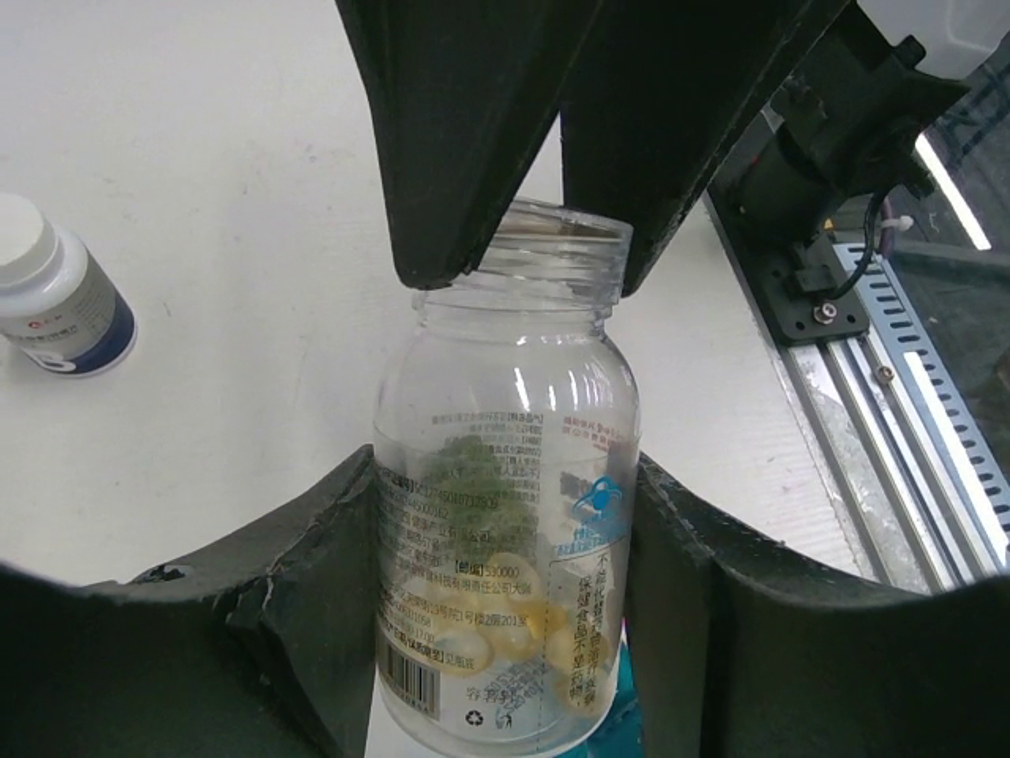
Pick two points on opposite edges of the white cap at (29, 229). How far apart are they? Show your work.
True size ≈ 3.1 cm
Edge pixels: (29, 201), (29, 277)
Apparent size = 277 - 201 = 76 px
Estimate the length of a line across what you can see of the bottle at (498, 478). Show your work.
True size ≈ 4.5 cm
Edge pixels: (377, 478), (633, 478)
Apparent size = 633 - 377 = 256 px
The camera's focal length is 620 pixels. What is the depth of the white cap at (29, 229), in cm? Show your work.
Depth = focal length · true size / apparent size = 620 · 3.1 / 76 = 25.3 cm
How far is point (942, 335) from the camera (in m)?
0.418
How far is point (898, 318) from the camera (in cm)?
41.8
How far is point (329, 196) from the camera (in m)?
0.379
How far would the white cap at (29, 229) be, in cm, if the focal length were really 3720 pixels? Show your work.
Depth = focal length · true size / apparent size = 3720 · 3.1 / 76 = 151.7 cm
